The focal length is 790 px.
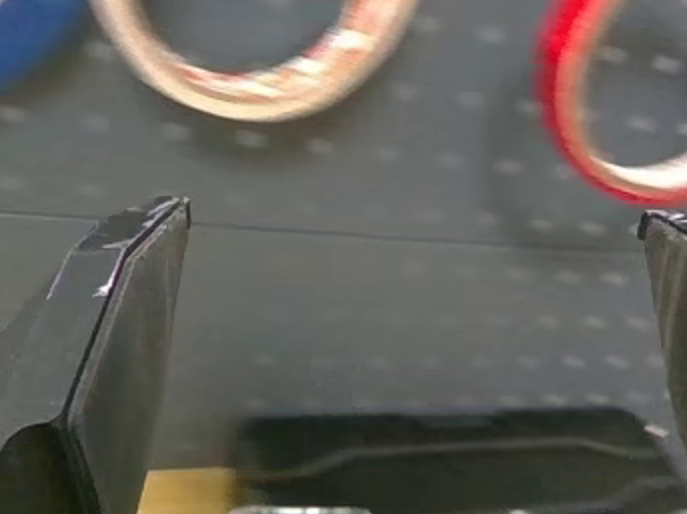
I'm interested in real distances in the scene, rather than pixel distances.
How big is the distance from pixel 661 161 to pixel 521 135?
6.1cm

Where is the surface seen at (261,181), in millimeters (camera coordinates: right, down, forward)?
(-27, -25, 260)

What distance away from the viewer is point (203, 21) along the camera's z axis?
0.221 metres

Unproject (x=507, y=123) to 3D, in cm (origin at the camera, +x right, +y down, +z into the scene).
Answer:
(5.7, -4.7, 27.2)

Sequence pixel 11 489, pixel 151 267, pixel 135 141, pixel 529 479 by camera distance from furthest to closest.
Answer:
1. pixel 529 479
2. pixel 135 141
3. pixel 151 267
4. pixel 11 489

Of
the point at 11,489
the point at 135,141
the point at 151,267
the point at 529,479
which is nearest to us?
the point at 11,489

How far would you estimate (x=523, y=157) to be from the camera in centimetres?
28.1

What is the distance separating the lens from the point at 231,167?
10.02 inches

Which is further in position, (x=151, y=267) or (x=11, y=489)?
(x=151, y=267)

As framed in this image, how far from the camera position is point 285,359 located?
305mm

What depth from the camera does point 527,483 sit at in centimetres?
32.2

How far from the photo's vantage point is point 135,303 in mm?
101

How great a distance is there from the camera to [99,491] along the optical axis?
0.287 feet

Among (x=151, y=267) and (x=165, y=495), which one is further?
(x=165, y=495)

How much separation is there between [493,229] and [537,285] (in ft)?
0.120

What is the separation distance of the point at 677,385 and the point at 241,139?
167 mm

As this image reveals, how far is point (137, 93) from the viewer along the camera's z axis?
0.232 m

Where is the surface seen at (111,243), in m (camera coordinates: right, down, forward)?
(-0.031, -0.002, 0.106)

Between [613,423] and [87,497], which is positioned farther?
[613,423]

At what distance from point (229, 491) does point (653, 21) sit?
0.235 metres

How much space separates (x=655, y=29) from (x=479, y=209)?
3.42 inches

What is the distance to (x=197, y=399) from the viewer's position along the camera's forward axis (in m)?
0.305
